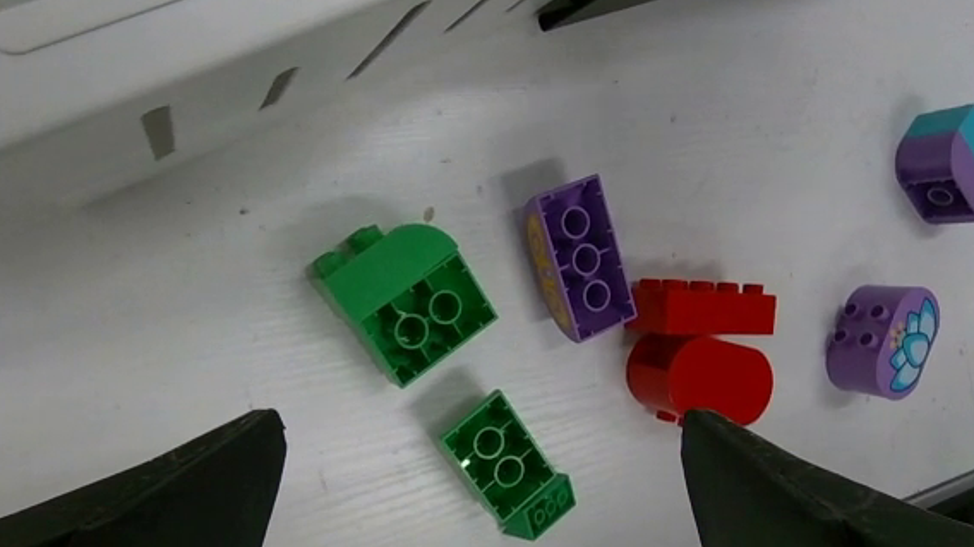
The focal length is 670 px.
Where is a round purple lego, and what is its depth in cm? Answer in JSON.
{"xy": [880, 342], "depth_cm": 35.0}
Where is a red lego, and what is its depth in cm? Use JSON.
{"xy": [698, 350], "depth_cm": 29.8}
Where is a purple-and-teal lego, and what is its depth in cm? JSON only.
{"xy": [952, 162], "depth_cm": 35.4}
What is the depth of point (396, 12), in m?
0.147
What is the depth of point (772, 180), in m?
0.345
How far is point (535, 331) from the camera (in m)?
0.298
